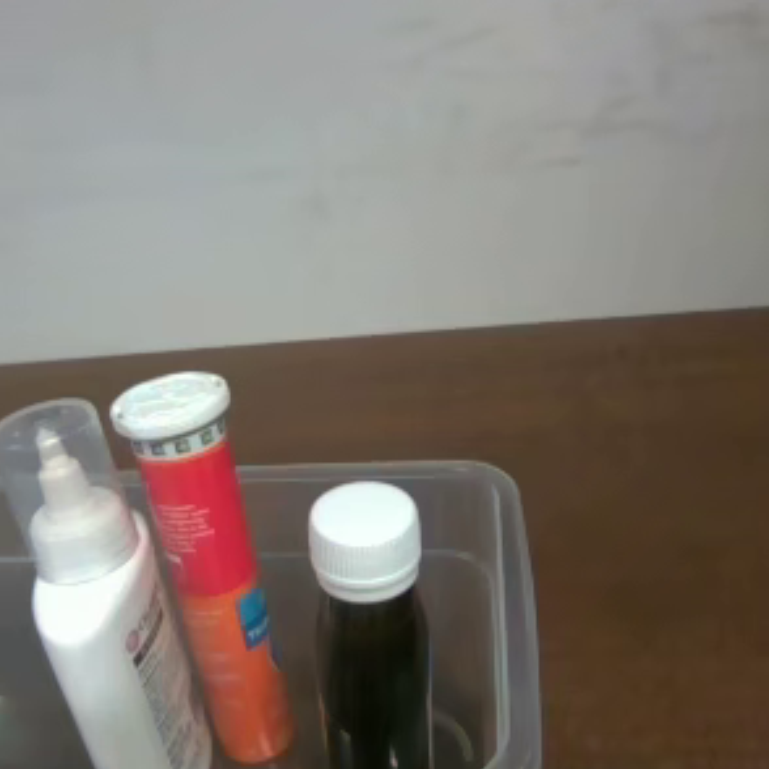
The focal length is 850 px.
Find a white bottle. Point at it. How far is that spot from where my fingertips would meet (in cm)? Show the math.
Where the fingertips would meet: pixel (362, 740), depth ≈ 9.5 cm
White bottle: pixel (105, 629), depth ≈ 23.0 cm
Forward = object depth - fingertip depth = 23.0 - 9.5 = 13.5 cm
Right of the fingertips ≈ -7.0 cm
Down from the fingertips ≈ 2.0 cm
Total distance = √(forward² + right² + down²) = √(13.5² + (-7.0)² + 2.0²) = 15.3 cm
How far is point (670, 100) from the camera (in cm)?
53.5
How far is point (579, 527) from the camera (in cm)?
40.0
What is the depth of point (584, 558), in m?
0.38
